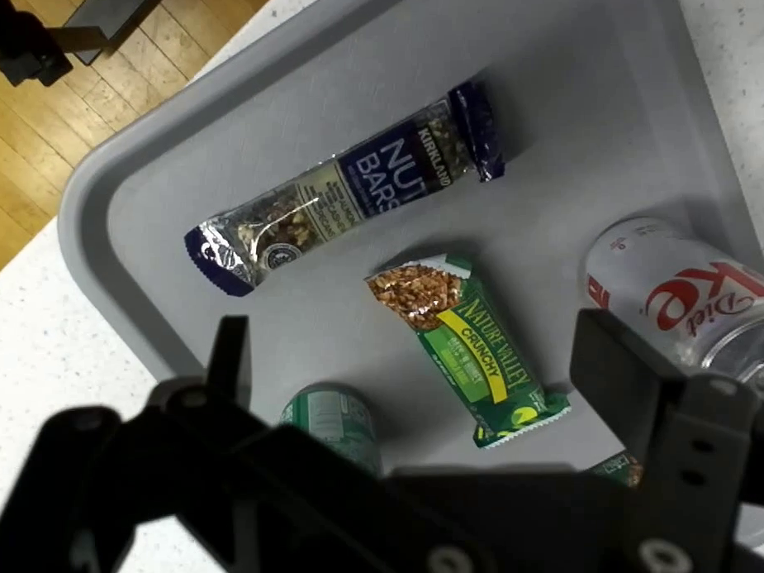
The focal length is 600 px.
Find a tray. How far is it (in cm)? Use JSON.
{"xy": [577, 49], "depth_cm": 27.7}
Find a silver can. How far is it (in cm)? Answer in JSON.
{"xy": [732, 327], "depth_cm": 21.7}
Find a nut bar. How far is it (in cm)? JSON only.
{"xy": [430, 290], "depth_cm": 30.8}
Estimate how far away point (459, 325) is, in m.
0.310
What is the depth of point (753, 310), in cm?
21.8
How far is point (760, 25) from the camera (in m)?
0.273
